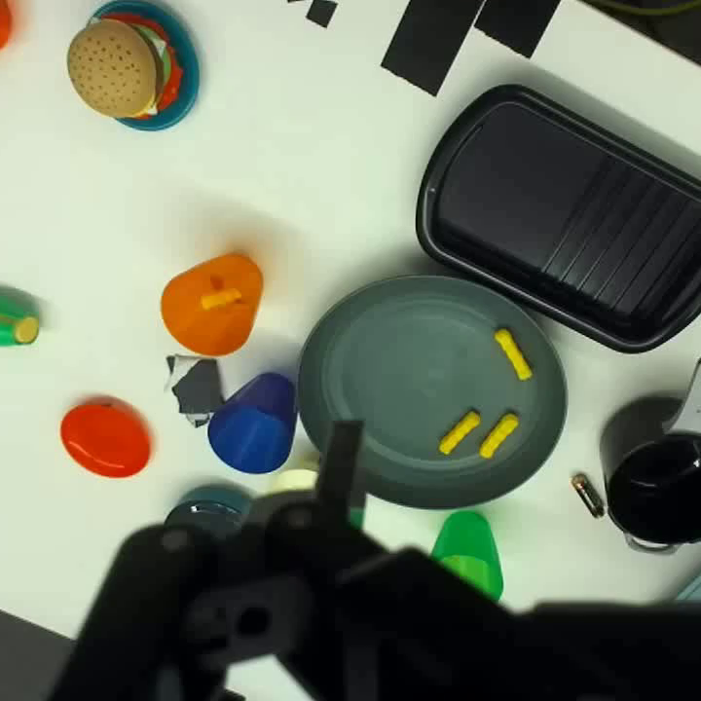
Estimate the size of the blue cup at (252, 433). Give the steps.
True size ≈ 9.1 cm
Edge pixels: (224, 462), (294, 392)
Size in the image = sqrt((294 - 224)^2 + (462 - 392)^2) = 99 px
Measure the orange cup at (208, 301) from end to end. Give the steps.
True size ≈ 7.5 cm
Edge pixels: (163, 290), (255, 313)
Size in the image = sqrt((255 - 163)^2 + (313 - 290)^2) = 95 px
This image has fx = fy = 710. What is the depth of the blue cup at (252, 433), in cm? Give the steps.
Distance from the camera = focal length * true size / size in the image = 710 * 9.1 / 99 = 65.3 cm
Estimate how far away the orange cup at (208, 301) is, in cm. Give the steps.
Distance from the camera = focal length * true size / size in the image = 710 * 7.5 / 95 = 56.1 cm
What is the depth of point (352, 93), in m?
0.57
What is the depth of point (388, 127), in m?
0.58
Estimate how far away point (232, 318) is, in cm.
58.7
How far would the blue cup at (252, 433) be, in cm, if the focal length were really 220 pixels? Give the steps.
Distance from the camera = focal length * true size / size in the image = 220 * 9.1 / 99 = 20.2 cm
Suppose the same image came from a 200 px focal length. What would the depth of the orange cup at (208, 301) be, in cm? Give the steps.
Distance from the camera = focal length * true size / size in the image = 200 * 7.5 / 95 = 15.8 cm
